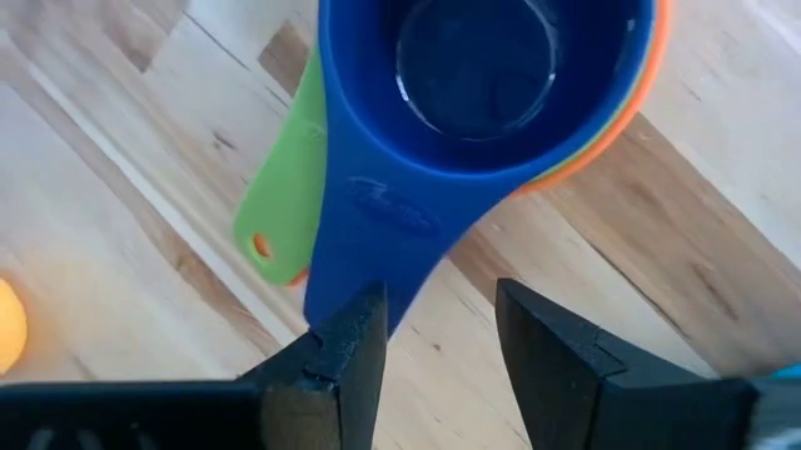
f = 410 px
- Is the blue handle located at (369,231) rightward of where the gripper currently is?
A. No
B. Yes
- A.
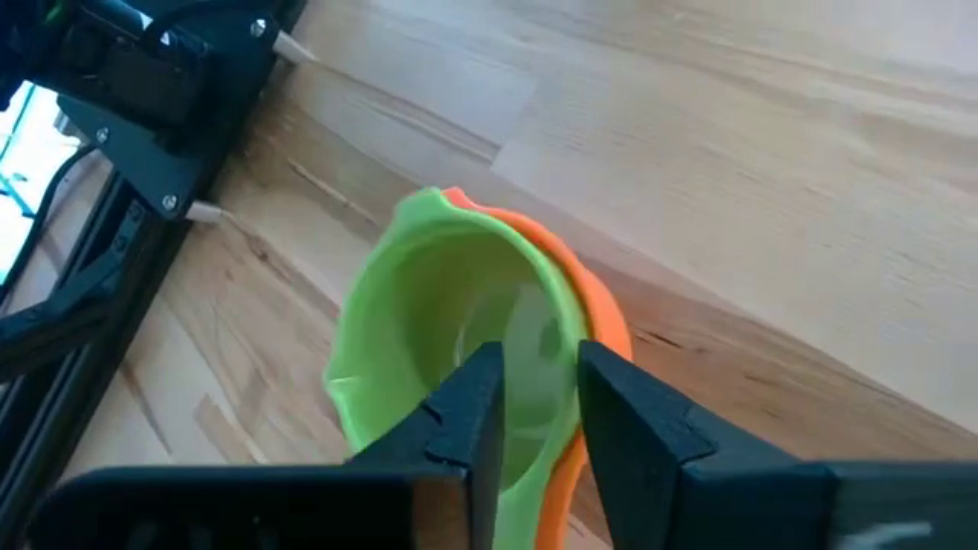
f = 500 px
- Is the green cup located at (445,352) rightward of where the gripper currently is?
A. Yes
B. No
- B.
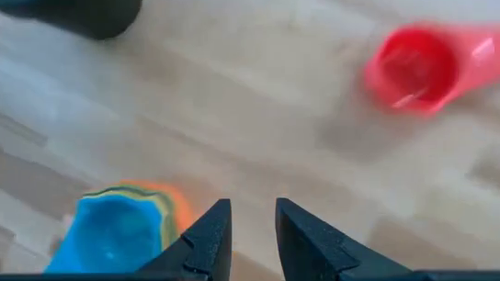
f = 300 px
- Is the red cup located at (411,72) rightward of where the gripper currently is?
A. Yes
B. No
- A.
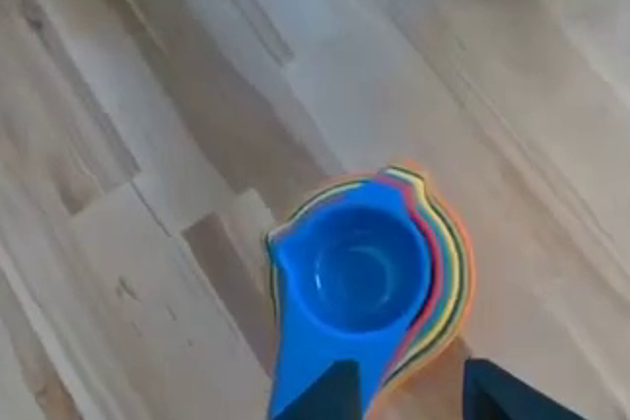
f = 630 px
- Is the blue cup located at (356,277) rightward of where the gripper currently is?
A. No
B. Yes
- A.
